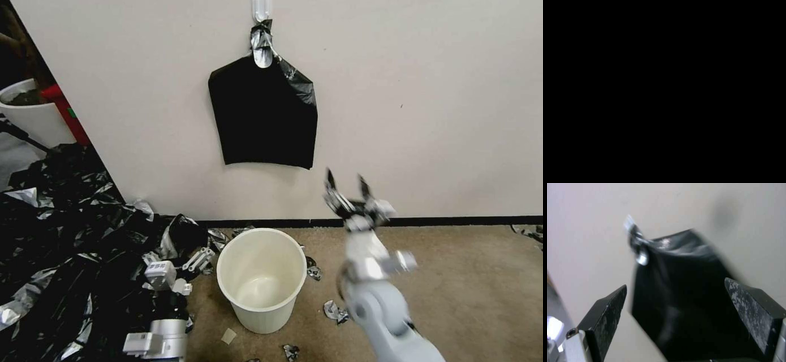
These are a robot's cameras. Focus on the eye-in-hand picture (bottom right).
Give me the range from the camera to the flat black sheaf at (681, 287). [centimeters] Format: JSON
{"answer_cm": 30.2}
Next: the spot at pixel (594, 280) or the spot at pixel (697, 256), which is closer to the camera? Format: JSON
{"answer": "spot at pixel (697, 256)"}
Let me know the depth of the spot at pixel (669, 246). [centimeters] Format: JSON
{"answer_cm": 30.8}
